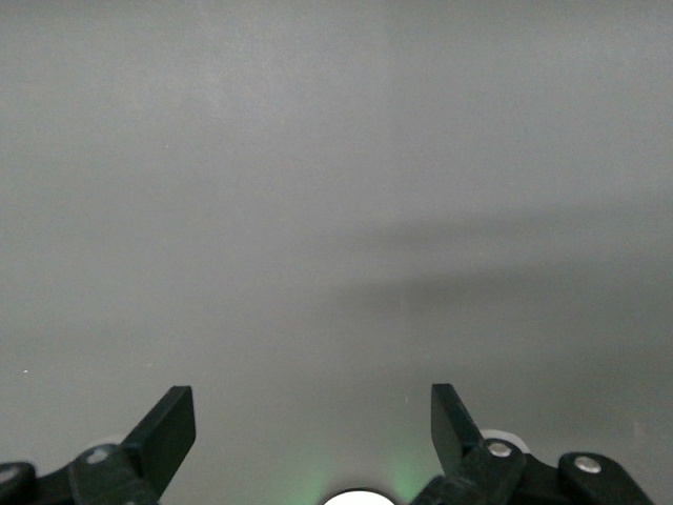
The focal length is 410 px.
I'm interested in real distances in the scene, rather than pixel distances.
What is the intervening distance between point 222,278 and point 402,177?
0.919 feet

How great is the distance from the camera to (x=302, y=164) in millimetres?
524

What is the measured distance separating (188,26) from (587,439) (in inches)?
32.06

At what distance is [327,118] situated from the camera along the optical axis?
508 mm

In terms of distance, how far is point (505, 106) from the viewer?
504 mm

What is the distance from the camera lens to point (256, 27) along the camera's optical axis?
0.481 metres

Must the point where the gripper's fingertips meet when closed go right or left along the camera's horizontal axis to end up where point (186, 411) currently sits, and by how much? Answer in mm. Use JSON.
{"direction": "left", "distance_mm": 44}

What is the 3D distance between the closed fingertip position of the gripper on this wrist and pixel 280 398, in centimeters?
48.5

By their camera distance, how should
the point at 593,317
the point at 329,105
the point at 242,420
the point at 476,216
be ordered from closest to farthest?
the point at 329,105
the point at 476,216
the point at 593,317
the point at 242,420

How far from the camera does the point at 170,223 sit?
545 mm

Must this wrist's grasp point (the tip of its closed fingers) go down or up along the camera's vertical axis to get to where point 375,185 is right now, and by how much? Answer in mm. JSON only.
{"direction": "up", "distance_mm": 155}

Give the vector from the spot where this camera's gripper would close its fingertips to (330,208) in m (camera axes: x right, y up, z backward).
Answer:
(-0.002, 0.126, -0.375)

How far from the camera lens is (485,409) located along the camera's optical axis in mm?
622

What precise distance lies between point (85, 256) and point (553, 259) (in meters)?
0.644

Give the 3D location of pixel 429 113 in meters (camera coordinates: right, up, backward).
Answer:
(0.112, 0.179, -0.506)

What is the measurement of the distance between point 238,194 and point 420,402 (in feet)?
1.332

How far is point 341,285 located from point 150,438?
1.494ft

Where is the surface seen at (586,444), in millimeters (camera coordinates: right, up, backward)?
(389, -296, -638)

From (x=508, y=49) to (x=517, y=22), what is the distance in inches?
1.20

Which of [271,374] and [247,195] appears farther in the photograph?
[271,374]

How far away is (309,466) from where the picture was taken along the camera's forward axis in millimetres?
652

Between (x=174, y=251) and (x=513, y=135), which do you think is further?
(x=174, y=251)

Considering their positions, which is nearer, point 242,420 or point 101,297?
point 101,297

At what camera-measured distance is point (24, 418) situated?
62.8cm

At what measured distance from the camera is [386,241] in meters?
0.551

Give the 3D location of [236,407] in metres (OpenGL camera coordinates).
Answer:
(-0.159, -0.231, -0.623)

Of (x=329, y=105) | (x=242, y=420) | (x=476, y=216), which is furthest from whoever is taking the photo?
(x=242, y=420)
